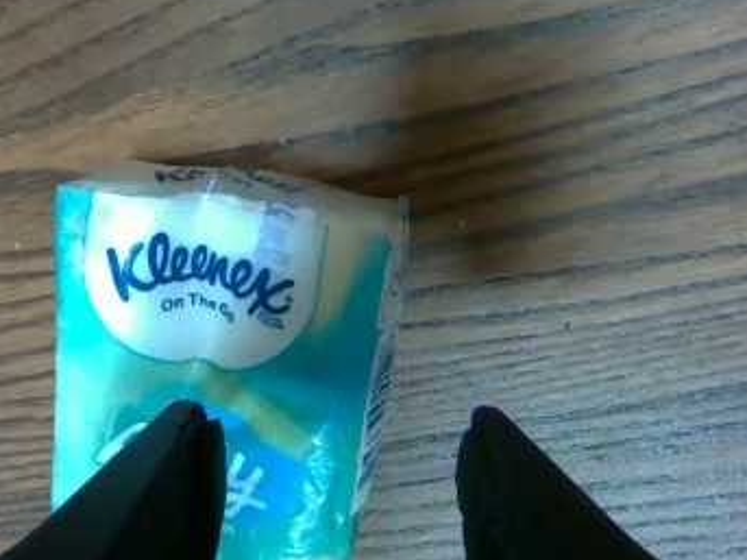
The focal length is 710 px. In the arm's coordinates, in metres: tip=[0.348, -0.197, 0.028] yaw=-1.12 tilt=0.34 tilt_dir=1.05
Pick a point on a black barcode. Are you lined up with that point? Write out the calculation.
Black barcode: pixel (388, 343)
Going straight down, the gripper lands at: (330, 422)
Offset right in the image ≈ 0.006 m
Offset up in the image ≈ 0.008 m
Image right, in the arm's axes = (cos(yaw), sin(yaw)) = (cos(-1.12), sin(-1.12)) = (0.436, -0.900)
Image up, in the arm's axes = (-sin(yaw), cos(yaw)) = (0.900, 0.436)
Move = offset right * image right + offset up * image up = 0.006 * (0.436, -0.900) + 0.008 * (0.900, 0.436) = (0.010, -0.002) m
New position = tip + move = (0.348, -0.197) + (0.010, -0.002) = (0.358, -0.199) m
Distance to move = sqrt(0.010^2 + (-0.002)^2) = 0.010 m
Lined up (within 0.02 m)? 0.010 < 0.02, so yes
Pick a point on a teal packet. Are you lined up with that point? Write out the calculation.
Teal packet: pixel (229, 266)
Going straight down, the gripper lands at: (330, 422)
Offset right in the image ≈ -0.015 m
Offset up in the image ≈ 0.023 m
Image right, in the arm's axes = (cos(yaw), sin(yaw)) = (cos(-1.12), sin(-1.12)) = (0.436, -0.900)
Image up, in the arm's axes = (-sin(yaw), cos(yaw)) = (0.900, 0.436)
Move = offset right * image right + offset up * image up = -0.015 * (0.436, -0.900) + 0.023 * (0.900, 0.436) = (0.014, 0.024) m
New position = tip + move = (0.348, -0.197) + (0.014, 0.024) = (0.362, -0.173) m
Distance to move = sqrt(0.014^2 + 0.024^2) = 0.028 m
Lined up (within 0.02 m)? 0.028 >= 0.02, so no
